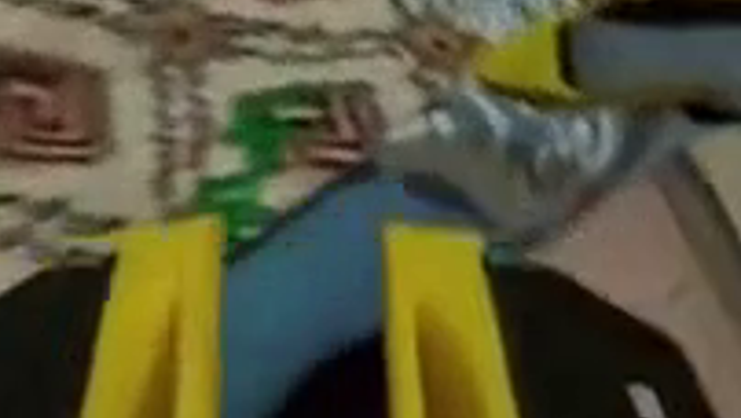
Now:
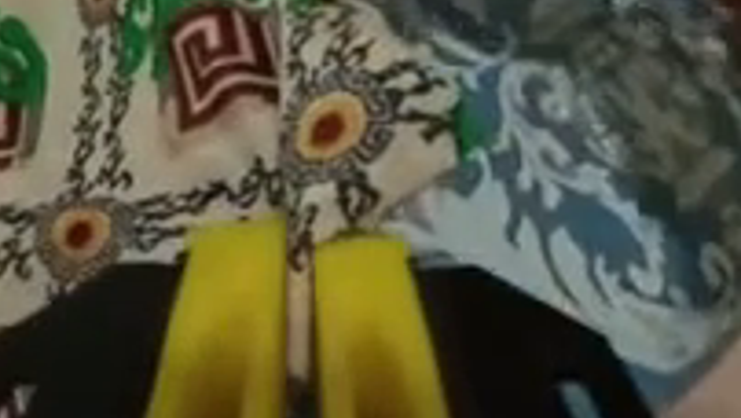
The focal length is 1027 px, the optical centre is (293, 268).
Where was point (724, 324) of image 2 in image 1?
[553, 210]
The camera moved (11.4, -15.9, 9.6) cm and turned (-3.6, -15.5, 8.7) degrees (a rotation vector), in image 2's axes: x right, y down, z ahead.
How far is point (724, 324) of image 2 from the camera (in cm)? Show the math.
In image 1: (553, 210)
Lens distortion: too large to triangulate
Depth by eye ≈ 55.4 cm
